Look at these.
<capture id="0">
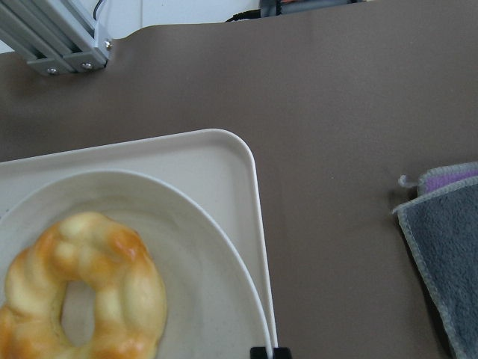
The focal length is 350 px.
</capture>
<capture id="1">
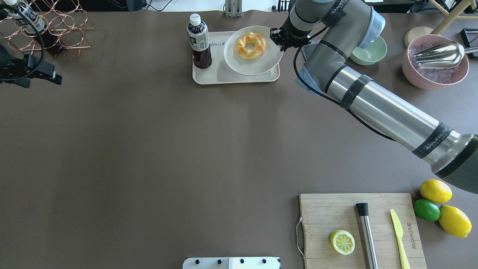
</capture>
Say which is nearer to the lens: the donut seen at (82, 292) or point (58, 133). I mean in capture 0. donut seen at (82, 292)
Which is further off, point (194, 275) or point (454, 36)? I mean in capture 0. point (454, 36)
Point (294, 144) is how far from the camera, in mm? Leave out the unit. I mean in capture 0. 275
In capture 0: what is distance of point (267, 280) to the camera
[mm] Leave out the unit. 248
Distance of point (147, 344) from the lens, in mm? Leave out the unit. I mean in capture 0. 187
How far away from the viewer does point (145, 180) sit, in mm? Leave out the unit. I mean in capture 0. 199
